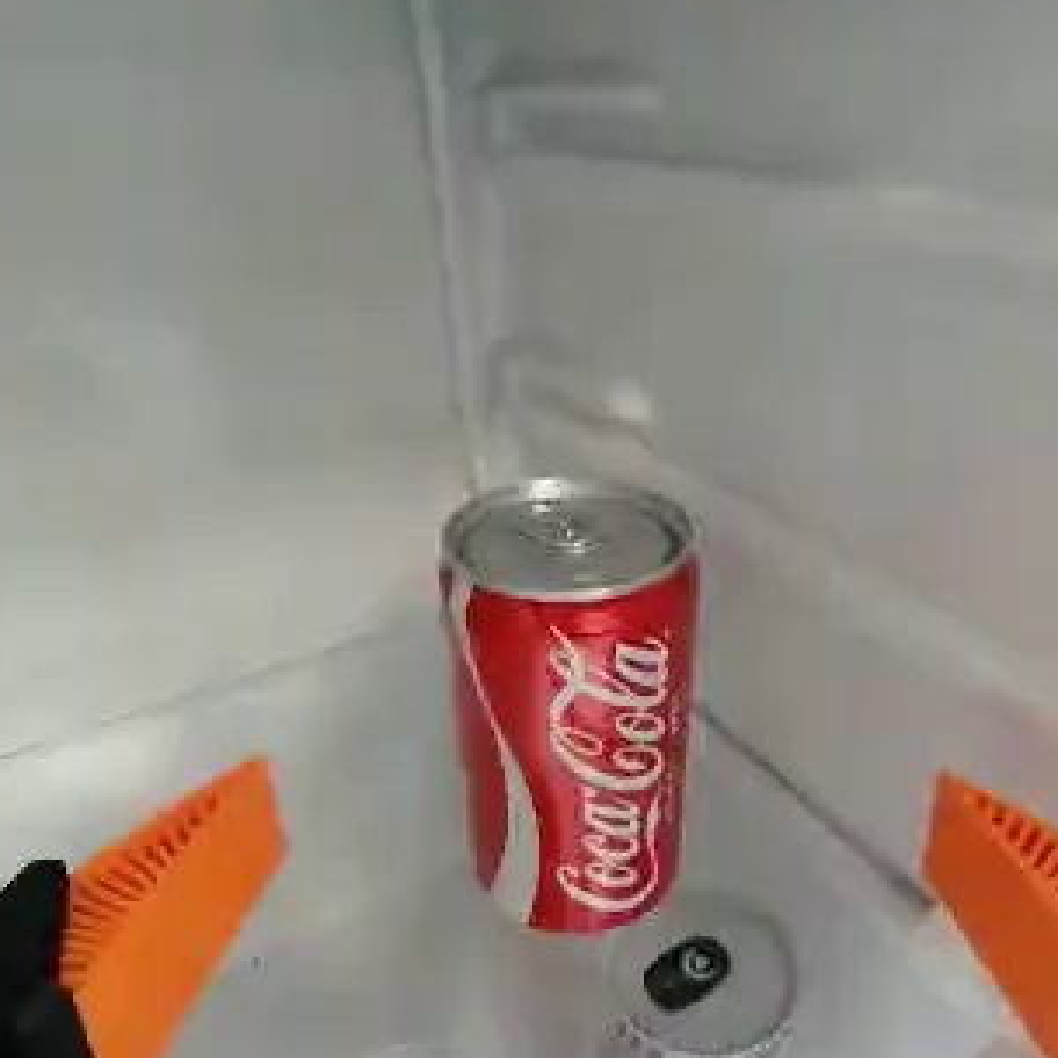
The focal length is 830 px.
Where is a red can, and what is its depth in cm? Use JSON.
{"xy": [569, 575], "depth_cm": 16.4}
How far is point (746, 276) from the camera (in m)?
0.206
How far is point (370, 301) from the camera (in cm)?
29.6
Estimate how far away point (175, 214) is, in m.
0.255
